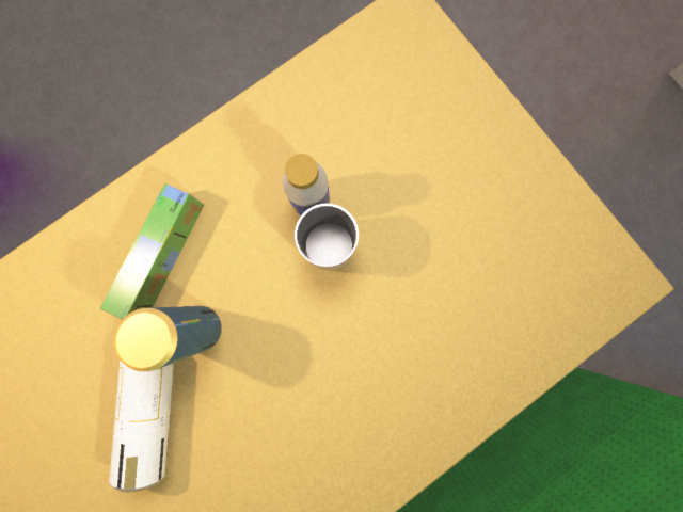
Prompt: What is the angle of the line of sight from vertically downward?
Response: about 6°

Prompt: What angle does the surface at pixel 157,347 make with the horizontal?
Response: about 0°

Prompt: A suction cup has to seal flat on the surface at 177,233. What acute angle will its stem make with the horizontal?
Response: about 0°

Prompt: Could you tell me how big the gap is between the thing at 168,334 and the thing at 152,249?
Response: about 3.5 centimetres

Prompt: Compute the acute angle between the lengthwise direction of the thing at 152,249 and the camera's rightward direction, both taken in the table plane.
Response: about 65°

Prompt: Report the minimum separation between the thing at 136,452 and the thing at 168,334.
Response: about 0.8 centimetres

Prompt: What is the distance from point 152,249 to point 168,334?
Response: about 13.1 centimetres

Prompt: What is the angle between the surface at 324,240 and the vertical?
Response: about 90°

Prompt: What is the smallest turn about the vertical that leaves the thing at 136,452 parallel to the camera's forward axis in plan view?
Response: about 1°

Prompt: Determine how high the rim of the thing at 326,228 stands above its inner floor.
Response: about 8.2 centimetres

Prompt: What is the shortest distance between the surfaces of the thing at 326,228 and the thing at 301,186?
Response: about 0.5 centimetres

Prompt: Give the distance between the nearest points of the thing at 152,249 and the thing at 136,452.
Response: about 3.5 centimetres

